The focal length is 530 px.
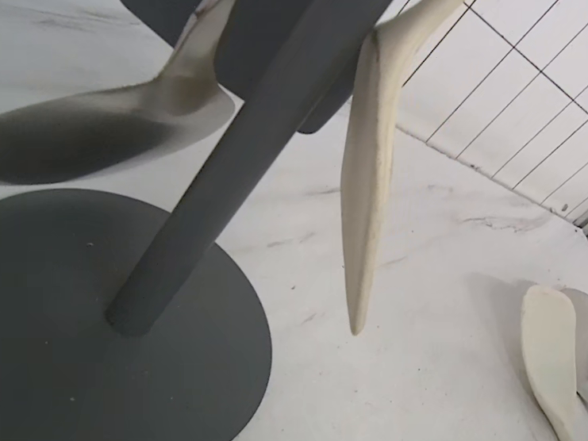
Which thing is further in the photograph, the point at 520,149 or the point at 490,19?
the point at 520,149

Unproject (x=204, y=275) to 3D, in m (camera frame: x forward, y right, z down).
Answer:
(0.309, -0.043, 0.028)

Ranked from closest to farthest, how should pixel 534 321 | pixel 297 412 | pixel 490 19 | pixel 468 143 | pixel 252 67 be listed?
pixel 252 67 → pixel 297 412 → pixel 534 321 → pixel 490 19 → pixel 468 143

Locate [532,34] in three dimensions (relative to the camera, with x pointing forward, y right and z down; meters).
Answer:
(0.548, 0.256, -0.192)

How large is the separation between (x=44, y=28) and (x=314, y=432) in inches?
10.20

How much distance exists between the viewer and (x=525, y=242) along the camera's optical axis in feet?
1.995

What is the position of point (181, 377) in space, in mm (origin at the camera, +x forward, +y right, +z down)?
(267, -48, 68)

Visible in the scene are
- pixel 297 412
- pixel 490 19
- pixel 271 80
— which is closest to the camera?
pixel 271 80

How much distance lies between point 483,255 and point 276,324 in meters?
0.286

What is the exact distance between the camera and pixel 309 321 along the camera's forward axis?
33.4cm

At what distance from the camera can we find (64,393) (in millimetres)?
239

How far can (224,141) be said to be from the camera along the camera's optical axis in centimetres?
21.2

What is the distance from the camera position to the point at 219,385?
27.4cm

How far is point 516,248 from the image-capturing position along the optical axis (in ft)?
1.903

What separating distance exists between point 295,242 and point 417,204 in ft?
0.577

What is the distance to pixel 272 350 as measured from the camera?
0.993 ft

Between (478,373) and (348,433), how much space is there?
0.490ft

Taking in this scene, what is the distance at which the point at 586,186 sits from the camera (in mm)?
748

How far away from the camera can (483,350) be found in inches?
16.44

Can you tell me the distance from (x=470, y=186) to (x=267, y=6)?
451 millimetres

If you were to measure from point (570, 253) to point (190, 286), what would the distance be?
0.573 meters

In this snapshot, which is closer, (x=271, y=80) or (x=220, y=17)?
(x=271, y=80)
